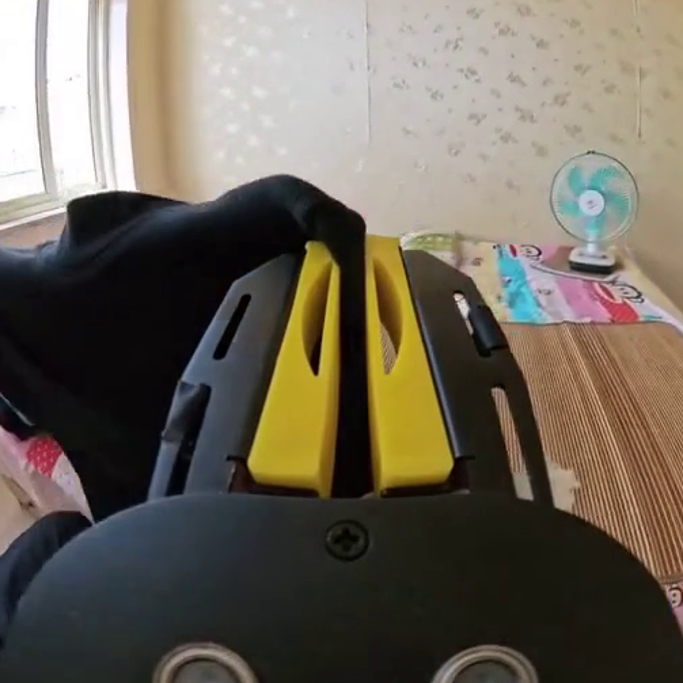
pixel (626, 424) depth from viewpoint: 0.66 m
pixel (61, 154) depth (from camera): 1.67 m
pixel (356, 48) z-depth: 1.48 m
